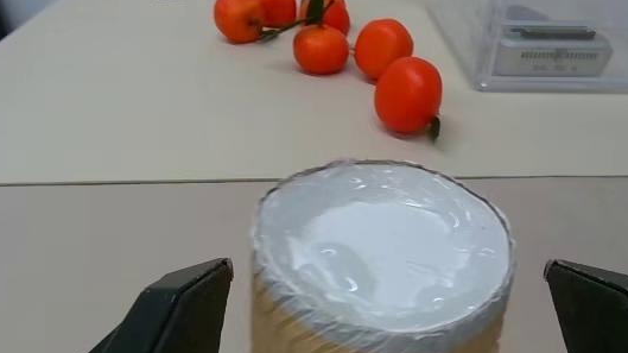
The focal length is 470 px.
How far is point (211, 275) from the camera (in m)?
0.09
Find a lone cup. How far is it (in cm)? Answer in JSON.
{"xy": [379, 329], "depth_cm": 7.9}
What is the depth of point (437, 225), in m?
0.10
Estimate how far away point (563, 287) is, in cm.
9.3
